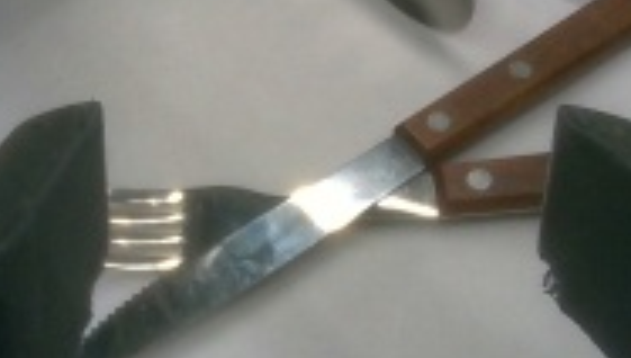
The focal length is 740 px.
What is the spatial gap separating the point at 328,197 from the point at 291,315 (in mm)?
31

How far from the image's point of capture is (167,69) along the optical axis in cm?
22.3

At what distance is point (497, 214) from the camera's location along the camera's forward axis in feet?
0.605

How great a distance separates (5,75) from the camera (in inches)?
9.00

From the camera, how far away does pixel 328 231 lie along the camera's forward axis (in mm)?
188

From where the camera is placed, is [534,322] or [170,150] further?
[170,150]

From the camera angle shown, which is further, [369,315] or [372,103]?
[372,103]

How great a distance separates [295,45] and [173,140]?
0.048 metres

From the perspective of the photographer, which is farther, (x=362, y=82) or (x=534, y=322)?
(x=362, y=82)

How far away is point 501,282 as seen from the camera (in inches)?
7.11

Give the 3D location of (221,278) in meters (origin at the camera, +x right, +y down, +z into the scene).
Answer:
(-0.024, 0.024, 0.185)

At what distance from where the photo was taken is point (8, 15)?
0.795 ft

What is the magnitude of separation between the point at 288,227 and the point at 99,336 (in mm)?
53

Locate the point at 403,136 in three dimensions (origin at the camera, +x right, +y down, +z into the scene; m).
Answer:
(0.022, -0.011, 0.193)

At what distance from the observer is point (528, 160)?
18.5 cm

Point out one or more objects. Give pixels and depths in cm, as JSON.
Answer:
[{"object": "knife", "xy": [339, 194], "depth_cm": 19.0}]

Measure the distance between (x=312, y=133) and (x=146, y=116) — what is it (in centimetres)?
5.0

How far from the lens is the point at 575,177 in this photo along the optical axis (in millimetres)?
90
